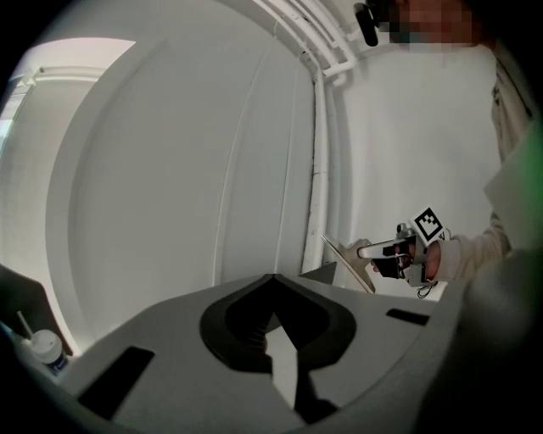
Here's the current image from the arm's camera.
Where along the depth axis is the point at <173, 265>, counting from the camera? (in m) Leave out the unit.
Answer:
0.309
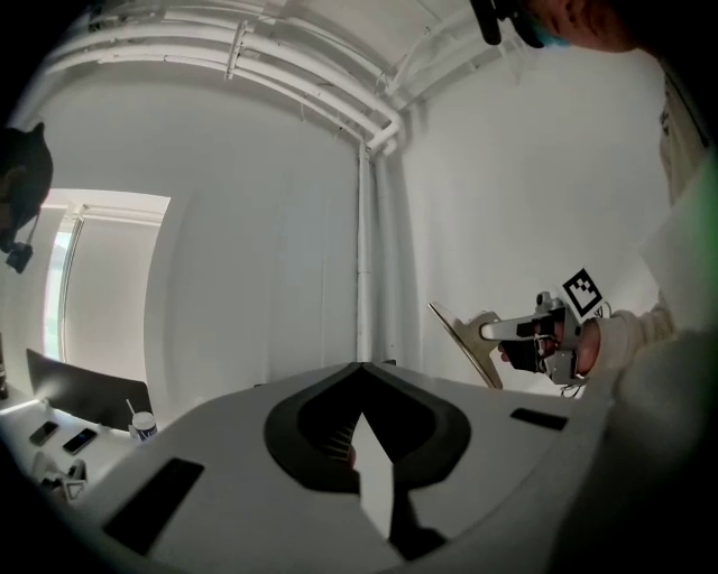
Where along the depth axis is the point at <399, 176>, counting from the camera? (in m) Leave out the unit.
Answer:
1.443
